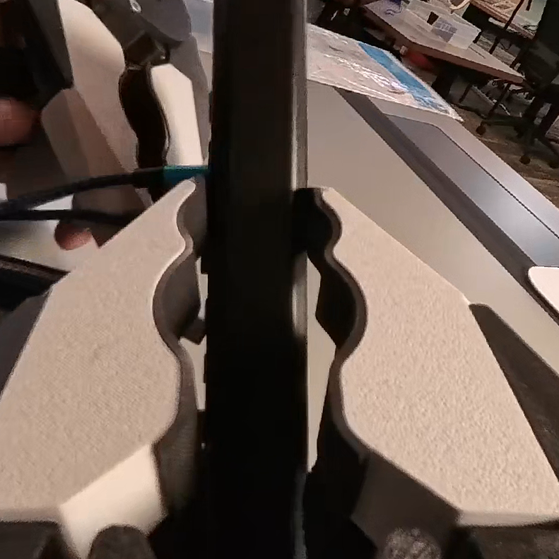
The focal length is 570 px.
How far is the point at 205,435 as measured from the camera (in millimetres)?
136

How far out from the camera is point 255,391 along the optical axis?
133 millimetres

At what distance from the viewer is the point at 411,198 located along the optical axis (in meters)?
0.481

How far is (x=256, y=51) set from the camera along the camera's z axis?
0.135 meters

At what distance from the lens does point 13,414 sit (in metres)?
0.075

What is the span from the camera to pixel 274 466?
0.133m

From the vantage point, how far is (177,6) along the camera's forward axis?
23.7 cm

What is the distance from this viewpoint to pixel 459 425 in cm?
7.7
